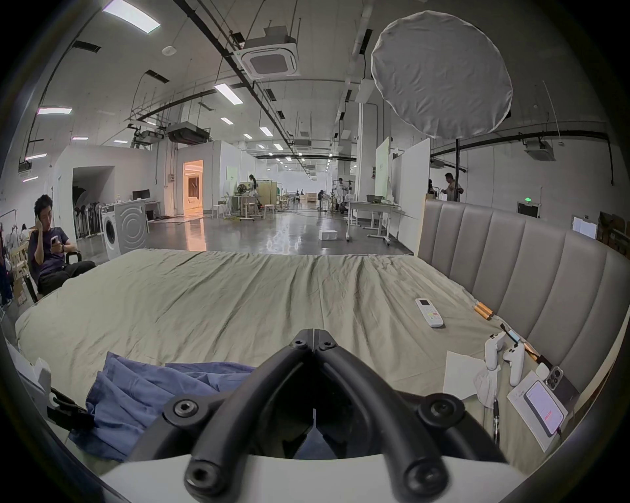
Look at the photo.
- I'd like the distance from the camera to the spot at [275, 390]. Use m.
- 0.06 meters
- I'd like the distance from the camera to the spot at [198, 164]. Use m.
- 6.06 meters
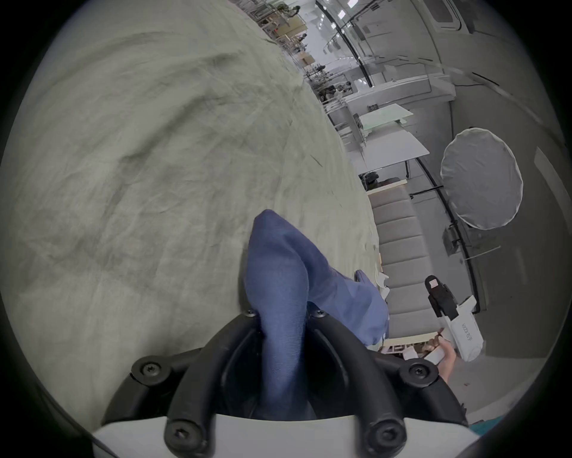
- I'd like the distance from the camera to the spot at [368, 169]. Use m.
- 2.67 meters
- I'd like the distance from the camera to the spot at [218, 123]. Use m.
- 0.11 meters
